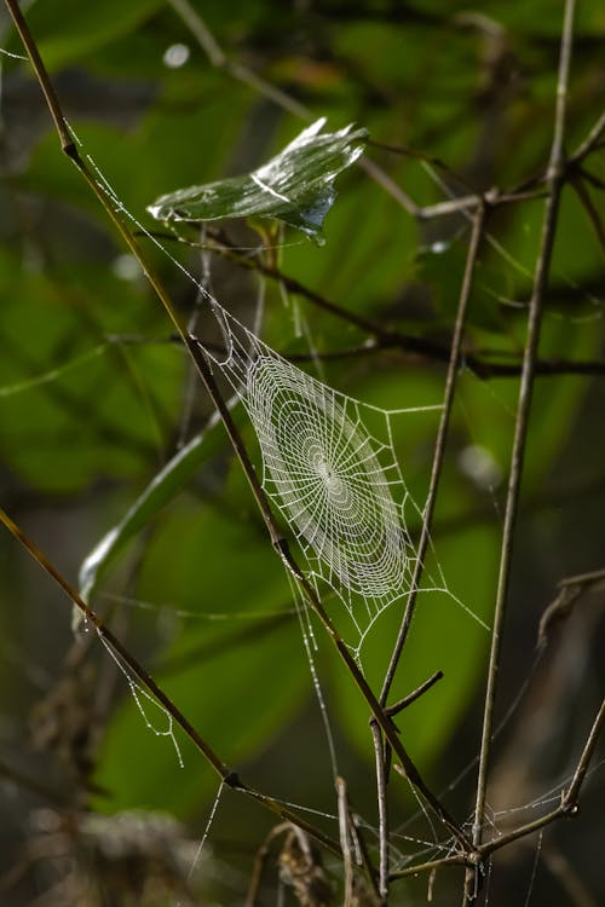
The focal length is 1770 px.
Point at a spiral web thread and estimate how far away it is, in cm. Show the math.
Location: (327, 477)
Edge pixels: (213, 300), (392, 600)
Size in pixels = √((392 − 213)² + (600 − 300)²) = 349 px
Physical size ≈ 12.4 cm
Distance from the camera = focal length × physical size ÷ size in pixels = 1770 × 12.4 ÷ 349 = 62.9 cm
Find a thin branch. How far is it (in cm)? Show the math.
Location: (438, 449)
Edge pixels: (384, 703), (482, 206)
Size in pixels = √((482 − 384)² + (703 − 206)²) = 507 px
Physical size ≈ 14.2 cm
Distance from the camera = focal length × physical size ÷ size in pixels = 1770 × 14.2 ÷ 507 = 49.6 cm
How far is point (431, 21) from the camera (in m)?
0.847
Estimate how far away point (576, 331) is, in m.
0.774
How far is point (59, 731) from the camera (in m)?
0.703
